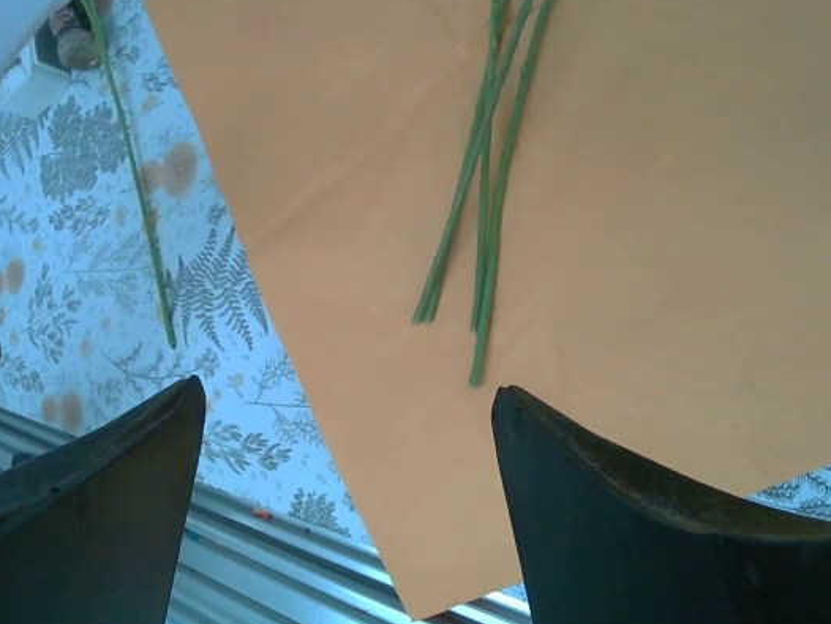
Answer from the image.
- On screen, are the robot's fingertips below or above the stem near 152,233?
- The robot's fingertips appear below the stem near 152,233 in the frame.
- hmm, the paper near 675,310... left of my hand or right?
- I'm going with right.
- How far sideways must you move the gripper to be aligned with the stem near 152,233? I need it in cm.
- Should be 17.6 centimeters to the left.
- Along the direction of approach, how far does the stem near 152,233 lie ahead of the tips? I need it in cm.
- 32.4 centimeters along the approach axis.
